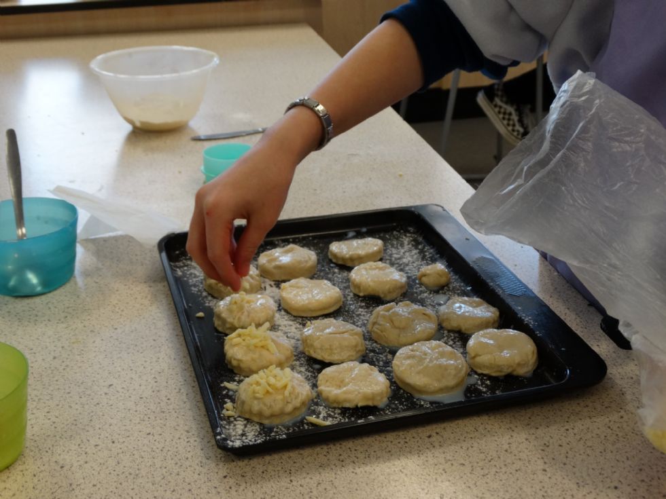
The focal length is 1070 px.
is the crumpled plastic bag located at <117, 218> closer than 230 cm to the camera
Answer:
yes
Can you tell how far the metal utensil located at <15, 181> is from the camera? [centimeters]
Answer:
111.5 cm
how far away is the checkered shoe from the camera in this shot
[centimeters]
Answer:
232.6 cm
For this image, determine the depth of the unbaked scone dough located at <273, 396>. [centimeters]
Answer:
94.3 cm
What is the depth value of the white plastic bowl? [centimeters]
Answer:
147.1 cm
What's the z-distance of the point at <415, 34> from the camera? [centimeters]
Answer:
107.7 cm
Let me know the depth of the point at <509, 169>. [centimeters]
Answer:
101.6 cm
